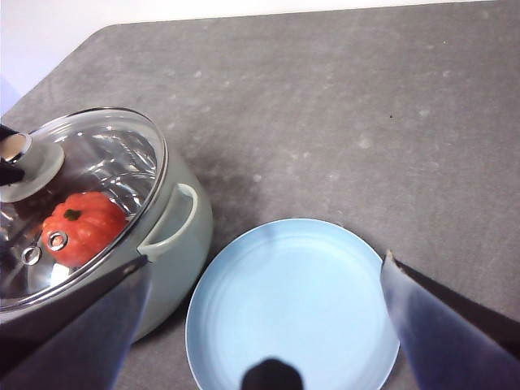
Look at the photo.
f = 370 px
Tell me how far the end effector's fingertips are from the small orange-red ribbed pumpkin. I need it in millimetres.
About 286 millimeters.

